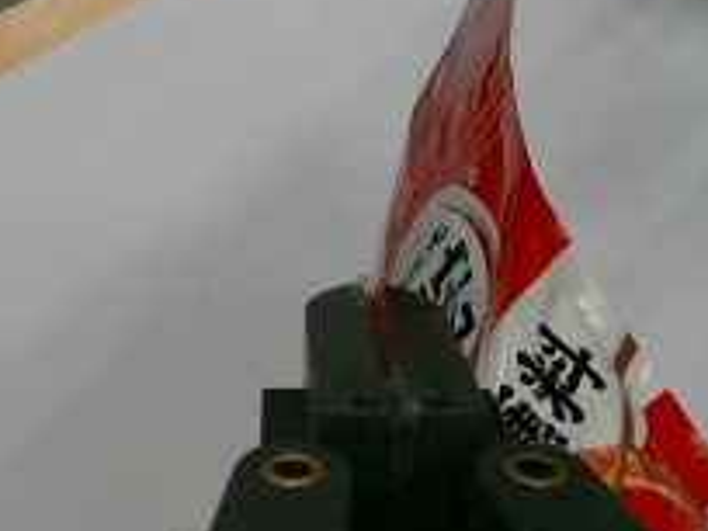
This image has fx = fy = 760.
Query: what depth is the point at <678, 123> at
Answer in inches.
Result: 15.5 inches
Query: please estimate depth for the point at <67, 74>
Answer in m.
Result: 0.411 meters
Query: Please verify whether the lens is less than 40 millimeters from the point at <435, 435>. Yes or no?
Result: no
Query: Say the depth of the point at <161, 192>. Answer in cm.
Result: 35.7 centimeters
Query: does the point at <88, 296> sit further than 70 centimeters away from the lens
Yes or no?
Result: no
